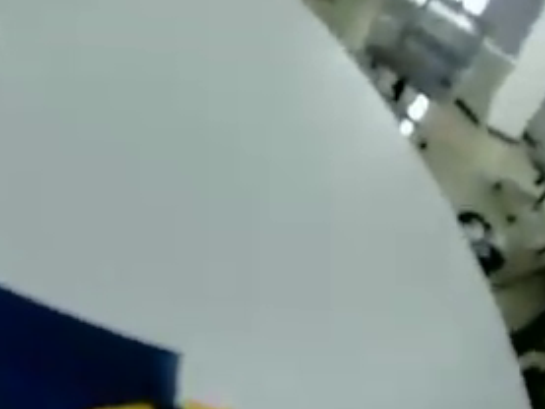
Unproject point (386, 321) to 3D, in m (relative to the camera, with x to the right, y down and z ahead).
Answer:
(0.072, 0.069, 0.239)

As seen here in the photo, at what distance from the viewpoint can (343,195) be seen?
1.025ft

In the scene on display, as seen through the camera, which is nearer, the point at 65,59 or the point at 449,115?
the point at 65,59

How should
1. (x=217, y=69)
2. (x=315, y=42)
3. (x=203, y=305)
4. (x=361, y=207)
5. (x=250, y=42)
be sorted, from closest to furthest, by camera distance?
(x=203, y=305) < (x=361, y=207) < (x=217, y=69) < (x=250, y=42) < (x=315, y=42)

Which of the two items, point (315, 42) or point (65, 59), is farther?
point (315, 42)

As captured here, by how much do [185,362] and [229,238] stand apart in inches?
3.23

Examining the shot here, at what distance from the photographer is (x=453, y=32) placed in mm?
2298

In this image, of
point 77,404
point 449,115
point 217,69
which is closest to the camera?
point 77,404

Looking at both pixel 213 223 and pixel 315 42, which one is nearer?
pixel 213 223

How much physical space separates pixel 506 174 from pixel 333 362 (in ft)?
12.095

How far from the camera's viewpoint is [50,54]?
0.311 meters

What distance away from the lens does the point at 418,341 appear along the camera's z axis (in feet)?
0.782

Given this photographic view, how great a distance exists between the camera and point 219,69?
1.283ft

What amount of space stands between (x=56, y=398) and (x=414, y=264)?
24.8cm

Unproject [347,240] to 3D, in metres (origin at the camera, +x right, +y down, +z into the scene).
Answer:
(0.051, 0.024, 0.276)

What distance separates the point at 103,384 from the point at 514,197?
11.420 feet

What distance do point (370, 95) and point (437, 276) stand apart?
0.904 ft

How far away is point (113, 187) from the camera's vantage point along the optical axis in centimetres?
22.8

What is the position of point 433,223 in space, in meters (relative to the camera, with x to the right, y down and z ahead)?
(0.142, 0.015, 0.340)

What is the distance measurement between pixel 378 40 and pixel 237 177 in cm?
251.8

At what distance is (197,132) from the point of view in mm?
299

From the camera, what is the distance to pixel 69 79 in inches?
11.46

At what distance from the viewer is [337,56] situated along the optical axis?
56.3 cm
